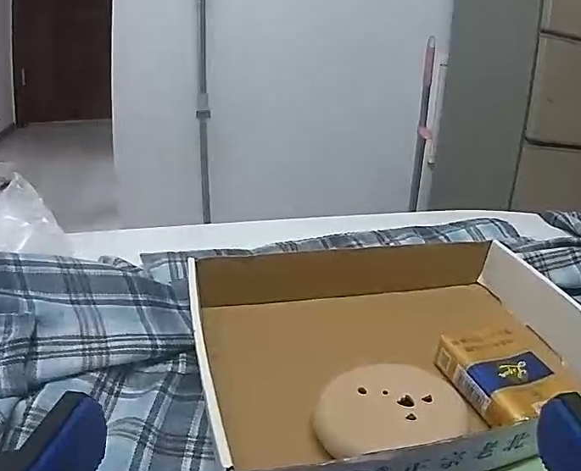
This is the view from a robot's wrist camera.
[INFO] the spot at pixel (449, 300)-to-spot at pixel (392, 54) depth gap: 3 feet
[INFO] viewer distance to the spot at pixel (435, 114): 5 feet
[INFO] distance camera to the spot at pixel (13, 315): 1 foot
[INFO] depth of the spot at pixel (351, 14): 4 feet
[INFO] camera depth of the spot at pixel (185, 334): 1 foot
[INFO] camera range to the spot at pixel (108, 100): 12 feet
[INFO] real distance the spot at pixel (13, 315) to the spot at pixel (108, 100): 13 feet
[INFO] Distance (the spot at pixel (185, 334), the spot at pixel (435, 114)): 4 feet
